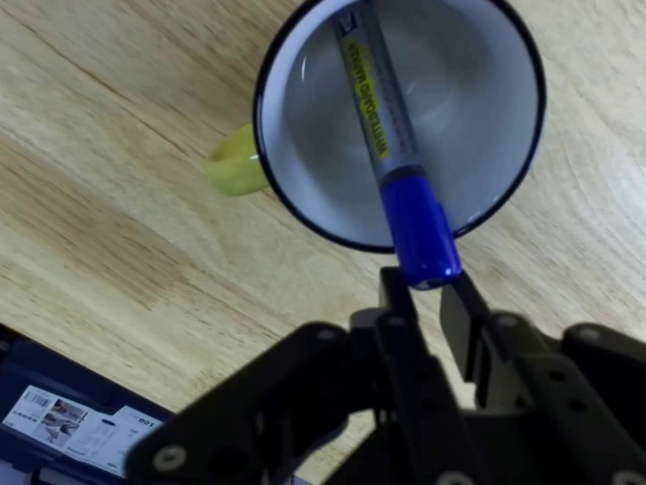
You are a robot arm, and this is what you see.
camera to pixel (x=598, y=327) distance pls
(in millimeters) Approximately 120 mm
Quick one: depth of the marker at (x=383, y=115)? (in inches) Approximately 6.9 in
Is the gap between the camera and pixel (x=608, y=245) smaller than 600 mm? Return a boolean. True
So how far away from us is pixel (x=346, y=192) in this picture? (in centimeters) Approximately 20.5 cm
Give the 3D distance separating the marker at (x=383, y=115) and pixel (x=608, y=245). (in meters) Approximately 0.186 m
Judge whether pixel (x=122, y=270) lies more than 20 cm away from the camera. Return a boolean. True
